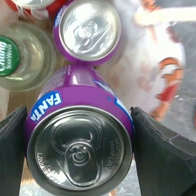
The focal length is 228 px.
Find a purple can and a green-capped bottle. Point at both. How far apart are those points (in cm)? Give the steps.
Purple can: at (89, 27), depth ≈ 19.8 cm
Green-capped bottle: at (10, 56), depth ≈ 14.6 cm
Offset across the image ≈ 6.2 cm
Depth offset = 19.8 - 14.6 = 5.2 cm
Straight-line distance = √(offset across the image² + depth offset²) = √(6.2² + 5.2²) = 8.1 cm
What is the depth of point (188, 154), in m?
0.08
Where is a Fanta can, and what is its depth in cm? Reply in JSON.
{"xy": [80, 150], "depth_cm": 11.9}
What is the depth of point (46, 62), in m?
0.21
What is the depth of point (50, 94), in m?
0.12
